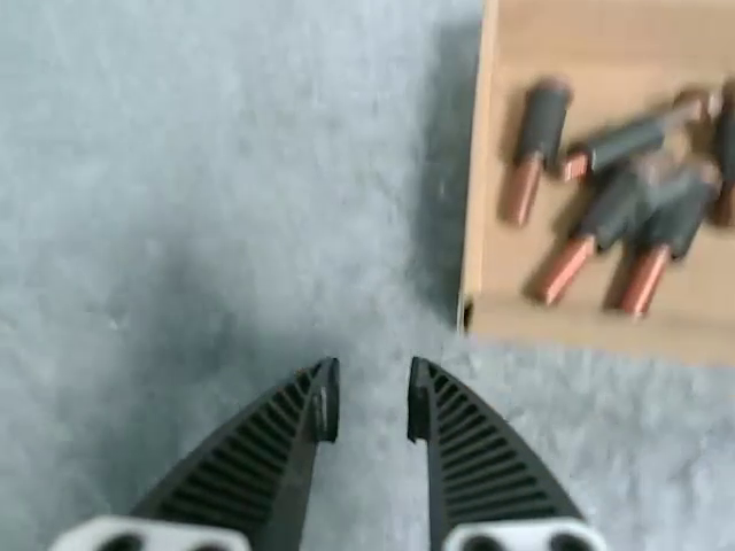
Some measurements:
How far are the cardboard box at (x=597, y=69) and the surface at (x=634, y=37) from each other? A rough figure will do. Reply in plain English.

approx 2 cm

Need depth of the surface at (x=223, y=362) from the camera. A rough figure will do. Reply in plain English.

Close to 20 cm.

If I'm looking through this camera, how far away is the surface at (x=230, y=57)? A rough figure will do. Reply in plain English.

The surface at (x=230, y=57) sits about 27 cm away.

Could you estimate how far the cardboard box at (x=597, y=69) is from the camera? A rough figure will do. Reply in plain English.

The cardboard box at (x=597, y=69) sits about 24 cm away.

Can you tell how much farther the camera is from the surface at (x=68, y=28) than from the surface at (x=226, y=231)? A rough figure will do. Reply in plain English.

Close to 7 cm.

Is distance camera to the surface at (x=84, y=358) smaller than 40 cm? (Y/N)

Y.

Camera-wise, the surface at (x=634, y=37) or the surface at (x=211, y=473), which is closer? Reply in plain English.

It's the surface at (x=211, y=473).

